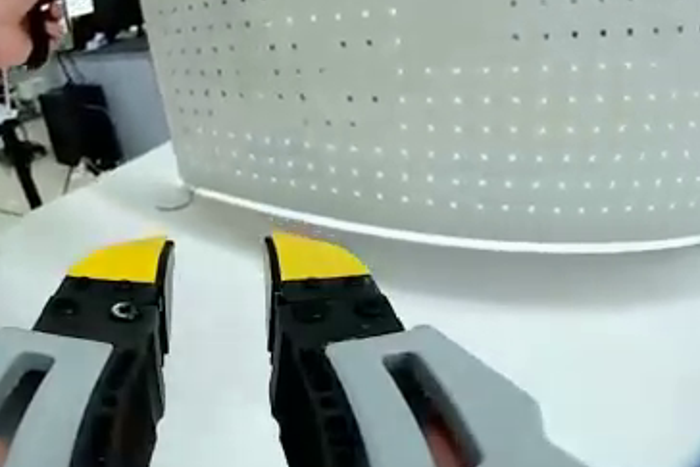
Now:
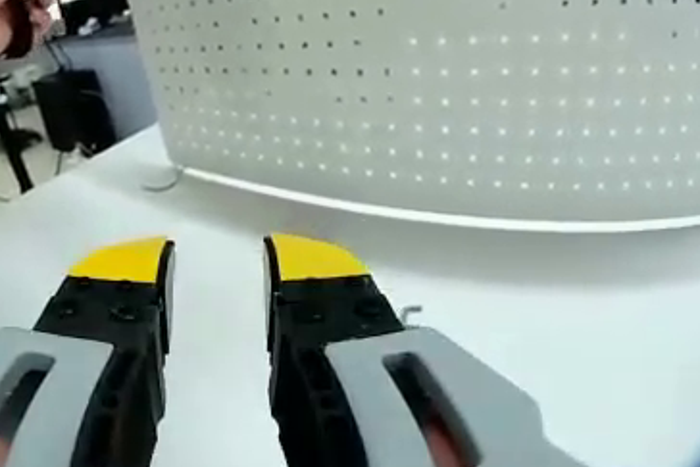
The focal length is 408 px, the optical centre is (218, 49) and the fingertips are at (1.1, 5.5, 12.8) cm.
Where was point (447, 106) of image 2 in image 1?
[458, 133]
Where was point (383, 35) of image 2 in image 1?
[397, 62]
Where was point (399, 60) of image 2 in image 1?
[412, 87]
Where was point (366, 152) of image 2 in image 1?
[377, 177]
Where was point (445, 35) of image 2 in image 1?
[458, 64]
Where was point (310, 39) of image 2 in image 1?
[325, 65]
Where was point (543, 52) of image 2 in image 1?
[550, 81]
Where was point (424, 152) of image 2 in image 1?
[434, 177]
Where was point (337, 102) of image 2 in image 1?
[350, 127]
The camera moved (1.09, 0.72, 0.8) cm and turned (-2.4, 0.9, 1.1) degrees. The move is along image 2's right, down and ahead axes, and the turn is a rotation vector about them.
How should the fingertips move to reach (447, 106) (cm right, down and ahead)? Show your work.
Same point in image 1: (458, 133)
Lens distortion: too large to triangulate
Depth by eye ≈ 29.7 cm
Right of the camera ≈ 19.0 cm
Down from the camera ≈ 4.8 cm
Offset = (right, down, depth) − fingertips = (19.0, 4.8, 29.7) − (1.1, 5.5, 12.8) = (17.9, -0.7, 16.9) cm
If I closed now, would that point be between the fingertips? no
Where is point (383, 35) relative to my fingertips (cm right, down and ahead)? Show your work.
Same point in image 1: (397, 62)
Lens distortion: small
With the camera's turn undone = (397, 62) rotated by (2.4, -0.9, -1.1) degrees = (389, 42)
Shift in y = 42 − 35 = 7 px, too small to triangulate
Depth by eye ≈ 31.9 cm
Right of the camera ≈ 13.8 cm
Down from the camera ≈ -1.1 cm
Offset = (right, down, depth) − fingertips = (13.8, -1.1, 31.9) − (1.1, 5.5, 12.8) = (12.7, -6.6, 19.1) cm
If I closed now, would that point be between the fingertips? no
